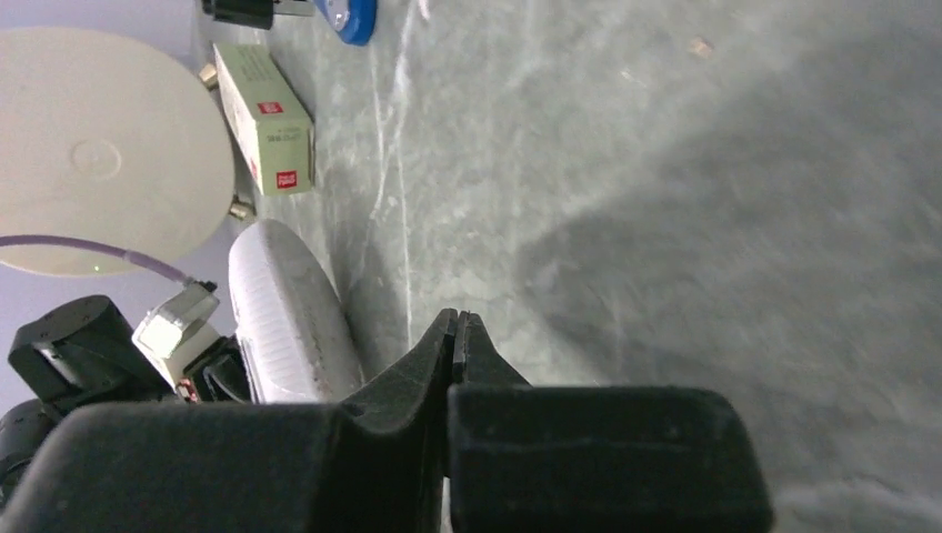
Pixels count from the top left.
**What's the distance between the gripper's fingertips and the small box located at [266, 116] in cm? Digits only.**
21

